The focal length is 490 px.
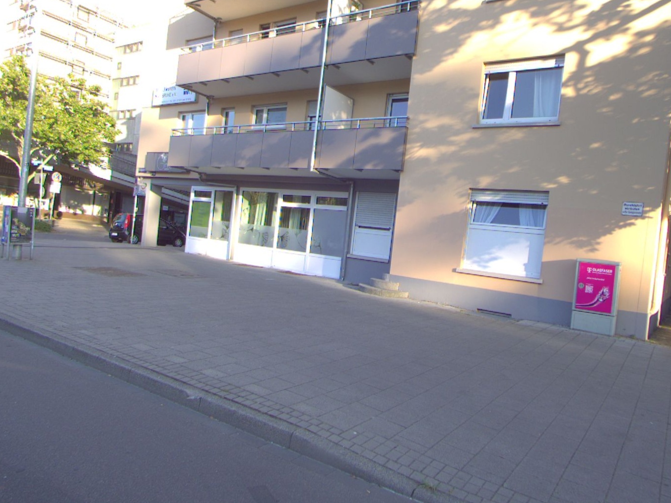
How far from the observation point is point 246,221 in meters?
18.2

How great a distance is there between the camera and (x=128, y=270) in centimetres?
1266

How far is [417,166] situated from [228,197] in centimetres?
946

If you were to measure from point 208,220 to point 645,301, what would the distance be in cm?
1502

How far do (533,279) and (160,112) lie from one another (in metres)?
16.8

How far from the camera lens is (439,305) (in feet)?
36.6

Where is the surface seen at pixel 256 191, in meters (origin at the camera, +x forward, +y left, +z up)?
(17.40, 2.73, 2.01)

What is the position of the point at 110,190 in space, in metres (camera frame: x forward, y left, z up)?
(47.87, 21.18, 5.57)

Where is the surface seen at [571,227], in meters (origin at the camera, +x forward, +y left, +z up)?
(9.60, -4.76, 0.46)

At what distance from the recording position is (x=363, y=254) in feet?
47.5

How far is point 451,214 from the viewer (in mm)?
11193

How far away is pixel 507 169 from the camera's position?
10423 mm

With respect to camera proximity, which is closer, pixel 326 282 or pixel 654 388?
pixel 654 388

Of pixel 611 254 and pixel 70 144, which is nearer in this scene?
pixel 611 254

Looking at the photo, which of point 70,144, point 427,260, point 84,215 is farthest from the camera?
point 84,215

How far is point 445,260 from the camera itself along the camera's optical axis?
1124cm

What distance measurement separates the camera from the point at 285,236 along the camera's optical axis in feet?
54.7

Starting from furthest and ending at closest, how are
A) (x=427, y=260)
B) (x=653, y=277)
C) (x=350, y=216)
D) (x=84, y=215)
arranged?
(x=84, y=215)
(x=350, y=216)
(x=427, y=260)
(x=653, y=277)

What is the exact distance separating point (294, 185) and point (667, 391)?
41.0 ft

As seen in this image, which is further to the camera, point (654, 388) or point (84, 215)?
point (84, 215)

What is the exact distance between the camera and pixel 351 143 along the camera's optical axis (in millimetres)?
12842

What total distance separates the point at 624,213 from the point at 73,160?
32588mm

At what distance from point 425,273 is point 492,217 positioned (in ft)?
6.53
